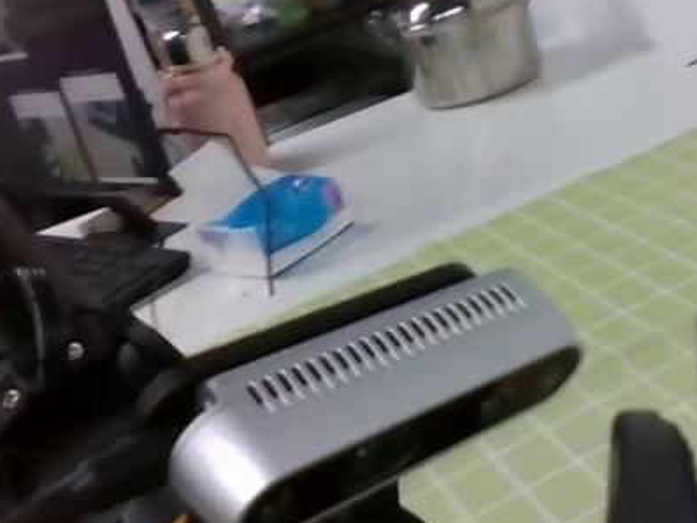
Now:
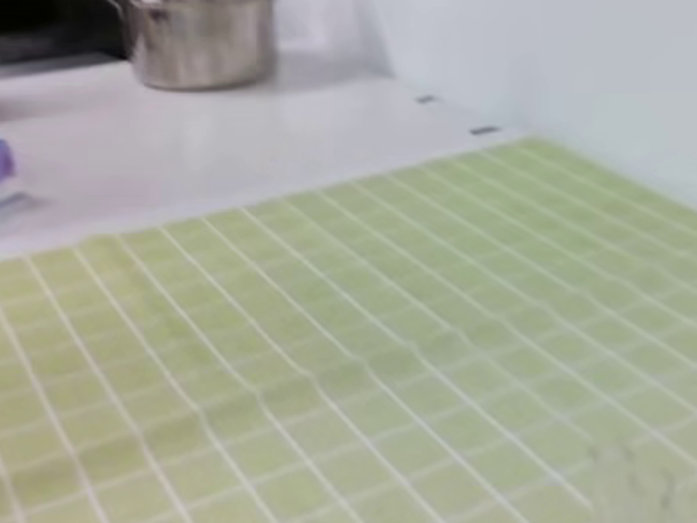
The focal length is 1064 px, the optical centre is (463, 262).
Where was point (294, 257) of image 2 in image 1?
[611, 229]
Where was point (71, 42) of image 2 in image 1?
[344, 90]
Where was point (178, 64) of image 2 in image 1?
[453, 82]
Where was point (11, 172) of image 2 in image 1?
[341, 205]
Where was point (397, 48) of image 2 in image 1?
[656, 19]
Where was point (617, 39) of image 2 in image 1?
out of view
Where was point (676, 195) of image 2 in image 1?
out of view
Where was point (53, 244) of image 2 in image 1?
[393, 258]
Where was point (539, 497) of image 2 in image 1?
out of view
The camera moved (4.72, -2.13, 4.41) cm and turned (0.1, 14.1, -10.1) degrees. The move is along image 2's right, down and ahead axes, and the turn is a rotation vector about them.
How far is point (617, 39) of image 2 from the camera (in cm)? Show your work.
Same point in image 1: out of view, so can't triangulate
Depth ≈ 107.5 cm
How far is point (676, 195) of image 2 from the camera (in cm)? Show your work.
Same point in image 1: out of view, so can't triangulate
Depth ≈ 103.3 cm
